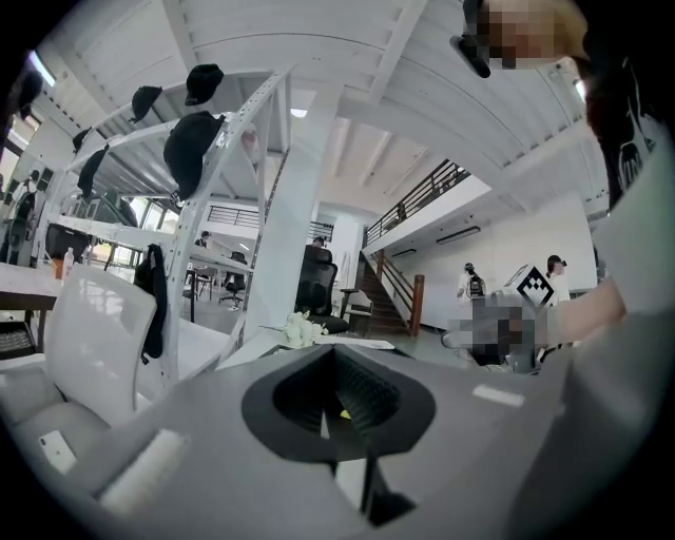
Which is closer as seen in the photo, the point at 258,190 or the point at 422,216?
the point at 258,190

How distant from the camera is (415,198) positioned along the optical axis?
4122mm

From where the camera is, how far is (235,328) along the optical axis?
0.713 m

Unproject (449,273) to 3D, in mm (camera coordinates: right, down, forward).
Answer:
(2972, 160, 3573)

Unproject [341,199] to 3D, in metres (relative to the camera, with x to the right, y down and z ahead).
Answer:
(0.298, -2.853, 6.402)

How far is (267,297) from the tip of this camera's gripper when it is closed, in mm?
697

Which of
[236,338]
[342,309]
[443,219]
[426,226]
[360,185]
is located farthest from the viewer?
[360,185]

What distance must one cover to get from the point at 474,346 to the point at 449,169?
4.356 meters

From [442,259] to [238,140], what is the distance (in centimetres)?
477.3

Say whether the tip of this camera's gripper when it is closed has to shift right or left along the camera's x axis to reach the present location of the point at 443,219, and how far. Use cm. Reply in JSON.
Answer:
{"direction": "right", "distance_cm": 218.5}

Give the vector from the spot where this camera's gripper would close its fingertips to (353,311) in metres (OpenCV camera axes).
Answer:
(0.327, 0.699, 2.530)

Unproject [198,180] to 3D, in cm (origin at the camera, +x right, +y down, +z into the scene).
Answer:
(-32.9, -21.1, 28.9)

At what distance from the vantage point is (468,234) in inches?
110.53

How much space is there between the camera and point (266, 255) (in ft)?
2.434

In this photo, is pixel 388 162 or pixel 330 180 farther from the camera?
pixel 330 180

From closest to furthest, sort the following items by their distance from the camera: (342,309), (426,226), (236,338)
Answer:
1. (236,338)
2. (342,309)
3. (426,226)

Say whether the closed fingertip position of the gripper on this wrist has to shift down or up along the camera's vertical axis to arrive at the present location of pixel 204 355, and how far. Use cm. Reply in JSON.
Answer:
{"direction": "down", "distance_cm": 32.5}

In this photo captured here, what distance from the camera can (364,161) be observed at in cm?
536.1

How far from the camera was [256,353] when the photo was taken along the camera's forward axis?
15.18 inches

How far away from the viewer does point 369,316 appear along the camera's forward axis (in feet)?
7.969

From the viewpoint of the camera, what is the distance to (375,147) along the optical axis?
478.5 cm

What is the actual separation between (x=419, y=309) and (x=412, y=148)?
4.942 metres

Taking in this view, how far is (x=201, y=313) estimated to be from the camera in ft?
6.992

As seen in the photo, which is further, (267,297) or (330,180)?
(330,180)

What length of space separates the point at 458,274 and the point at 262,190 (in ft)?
14.124

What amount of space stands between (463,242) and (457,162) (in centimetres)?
254.2

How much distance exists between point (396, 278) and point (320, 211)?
14.968ft
